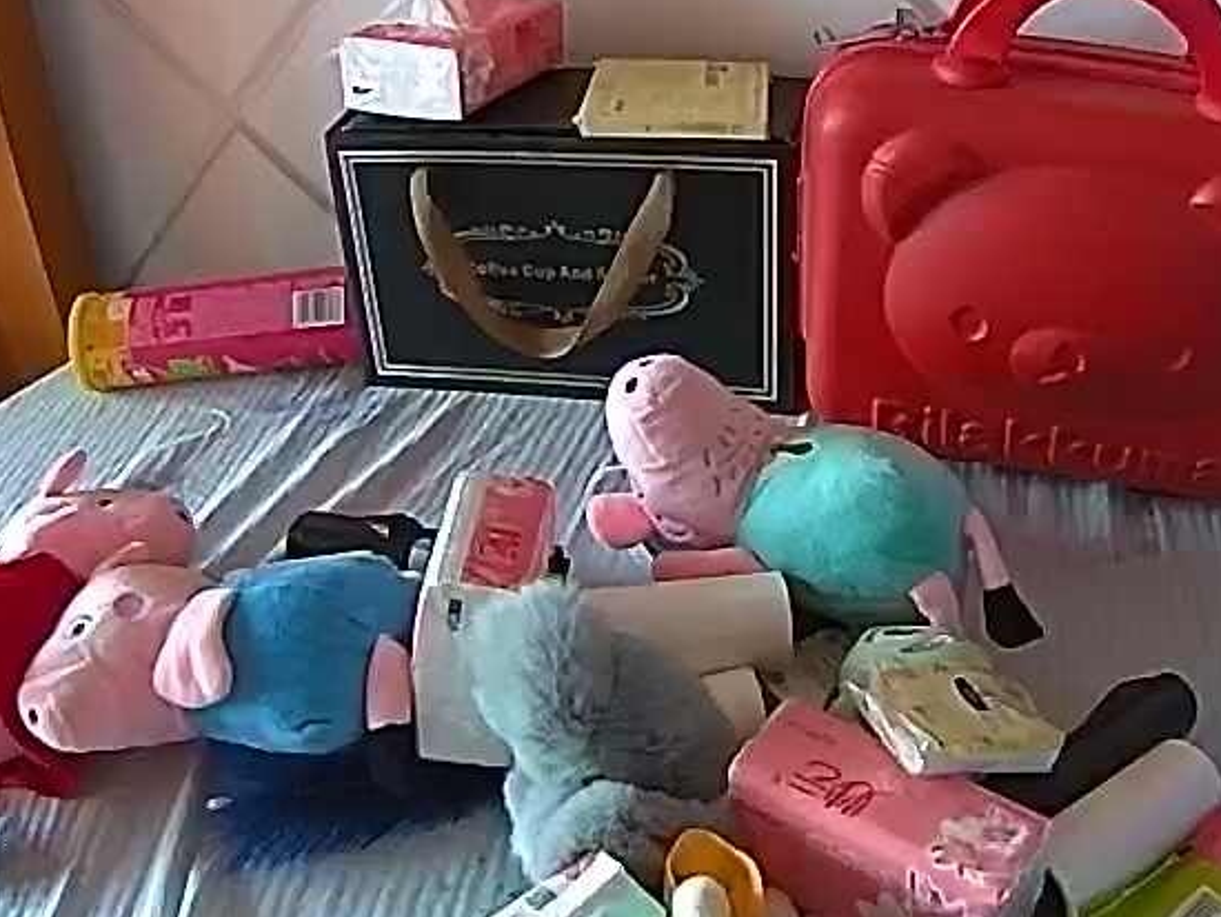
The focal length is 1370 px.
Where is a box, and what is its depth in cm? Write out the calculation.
Position in the image: (482, 236)
Edges: (559, 393), (570, 69)
Span in pixels = √((570 - 559)² + (393 - 69)²) = 324 px
Real span ≈ 20.2 cm
Depth = focal length × real span / span in pixels = 1370 × 20.2 / 324 = 85.4 cm
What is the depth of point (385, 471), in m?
0.812
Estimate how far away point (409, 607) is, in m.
0.606
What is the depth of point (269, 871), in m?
0.596
